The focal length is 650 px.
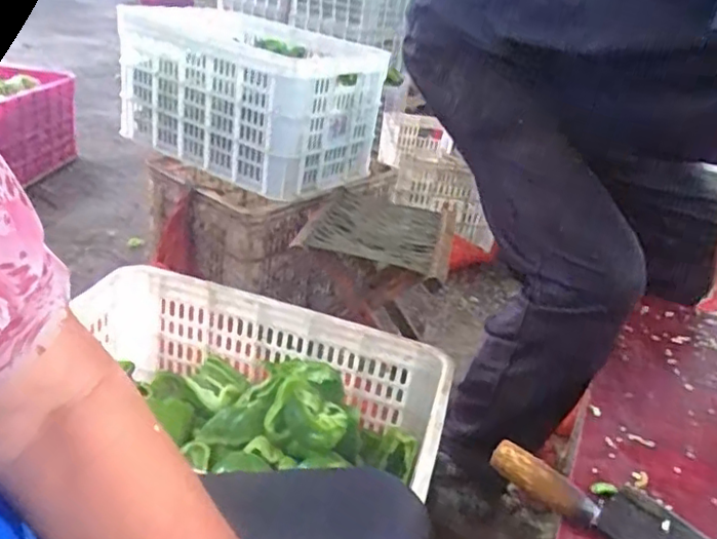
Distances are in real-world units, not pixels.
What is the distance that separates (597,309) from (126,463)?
0.517 m

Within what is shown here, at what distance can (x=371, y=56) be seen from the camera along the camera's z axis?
44.63 inches

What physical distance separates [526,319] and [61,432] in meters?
0.541

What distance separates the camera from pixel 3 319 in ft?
0.883

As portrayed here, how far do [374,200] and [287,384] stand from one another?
45.3 centimetres

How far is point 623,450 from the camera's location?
639mm

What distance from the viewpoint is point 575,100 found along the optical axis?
0.730 meters

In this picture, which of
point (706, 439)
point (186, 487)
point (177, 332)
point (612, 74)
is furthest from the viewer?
point (177, 332)

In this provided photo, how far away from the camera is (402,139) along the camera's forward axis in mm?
1541

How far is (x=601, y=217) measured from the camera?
71.2 cm

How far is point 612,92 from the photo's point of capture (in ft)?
2.088

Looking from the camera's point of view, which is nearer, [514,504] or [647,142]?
[647,142]

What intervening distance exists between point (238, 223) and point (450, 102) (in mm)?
496

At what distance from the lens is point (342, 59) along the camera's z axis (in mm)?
1115

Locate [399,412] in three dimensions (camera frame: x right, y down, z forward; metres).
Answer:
(0.058, 0.202, 0.916)

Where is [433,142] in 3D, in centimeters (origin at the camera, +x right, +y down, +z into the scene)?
(17.0, -28.8, 145.8)

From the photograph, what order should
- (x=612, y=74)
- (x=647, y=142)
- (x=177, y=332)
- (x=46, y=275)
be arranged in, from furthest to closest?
(x=177, y=332) → (x=647, y=142) → (x=612, y=74) → (x=46, y=275)

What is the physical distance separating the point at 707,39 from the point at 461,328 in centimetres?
89.8

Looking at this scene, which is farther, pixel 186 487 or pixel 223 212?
pixel 223 212

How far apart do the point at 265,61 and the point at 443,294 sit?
598mm

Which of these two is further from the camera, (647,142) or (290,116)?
(290,116)

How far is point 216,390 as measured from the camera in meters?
0.919

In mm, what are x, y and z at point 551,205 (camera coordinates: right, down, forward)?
(227, -75, 758)
